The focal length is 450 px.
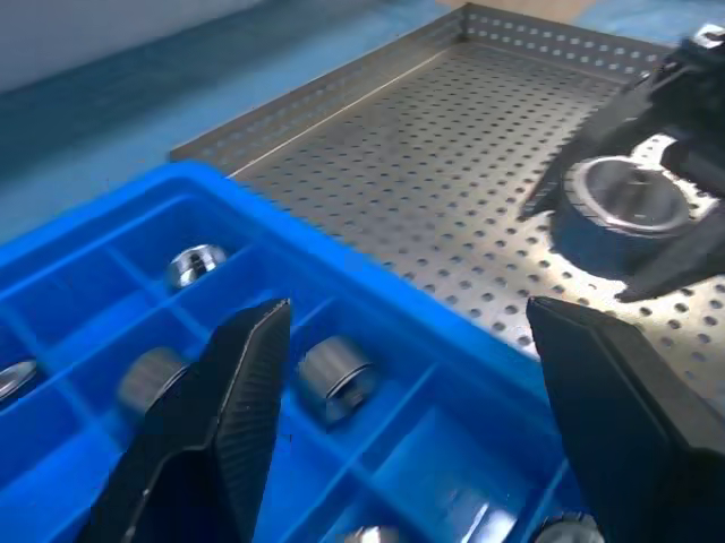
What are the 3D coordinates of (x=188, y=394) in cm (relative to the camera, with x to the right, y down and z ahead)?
(-2.6, 1.8, 6.7)

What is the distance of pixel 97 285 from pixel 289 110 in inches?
8.59

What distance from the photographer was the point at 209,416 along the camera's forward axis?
62 millimetres

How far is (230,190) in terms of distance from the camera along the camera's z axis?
23.3 centimetres

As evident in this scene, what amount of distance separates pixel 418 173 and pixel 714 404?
234mm

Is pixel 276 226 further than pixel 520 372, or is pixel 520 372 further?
pixel 276 226

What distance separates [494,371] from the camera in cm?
16.0

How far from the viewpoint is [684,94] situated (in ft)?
0.474

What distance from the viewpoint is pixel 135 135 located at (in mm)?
396

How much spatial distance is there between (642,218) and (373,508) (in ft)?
0.443

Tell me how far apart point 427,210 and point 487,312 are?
0.316 ft

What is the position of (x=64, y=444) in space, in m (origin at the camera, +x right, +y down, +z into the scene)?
(-0.126, 0.072, 0.185)

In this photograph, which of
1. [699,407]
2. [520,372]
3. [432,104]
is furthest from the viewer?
[432,104]

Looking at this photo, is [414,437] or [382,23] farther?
[382,23]

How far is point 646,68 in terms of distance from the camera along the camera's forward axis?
42.9cm

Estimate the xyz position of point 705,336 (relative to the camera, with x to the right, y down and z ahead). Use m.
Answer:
(0.184, 0.034, 0.236)

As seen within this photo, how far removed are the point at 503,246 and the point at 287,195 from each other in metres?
0.160

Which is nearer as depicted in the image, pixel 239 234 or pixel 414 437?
pixel 414 437

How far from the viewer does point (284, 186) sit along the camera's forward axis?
342 mm

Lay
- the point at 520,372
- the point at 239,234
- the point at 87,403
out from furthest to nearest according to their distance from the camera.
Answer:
the point at 239,234, the point at 87,403, the point at 520,372

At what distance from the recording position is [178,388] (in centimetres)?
6.8

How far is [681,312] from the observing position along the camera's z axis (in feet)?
0.808

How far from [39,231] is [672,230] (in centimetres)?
25.9
